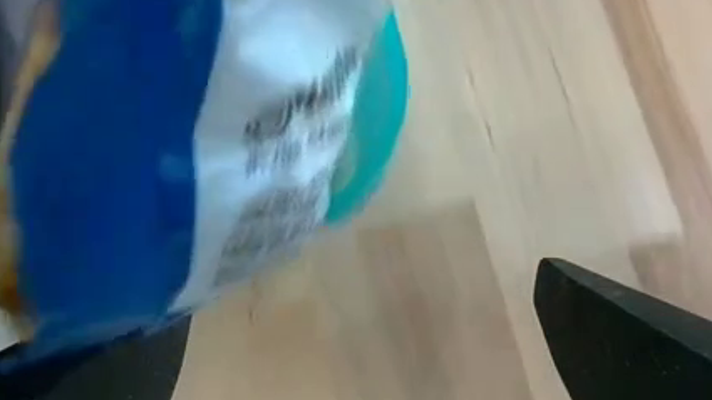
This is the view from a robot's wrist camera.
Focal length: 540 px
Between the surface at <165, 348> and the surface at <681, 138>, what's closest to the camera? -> the surface at <165, 348>
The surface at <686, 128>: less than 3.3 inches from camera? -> no
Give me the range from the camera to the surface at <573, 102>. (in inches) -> 5.3 inches
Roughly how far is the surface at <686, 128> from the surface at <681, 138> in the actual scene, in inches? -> 0.1 inches
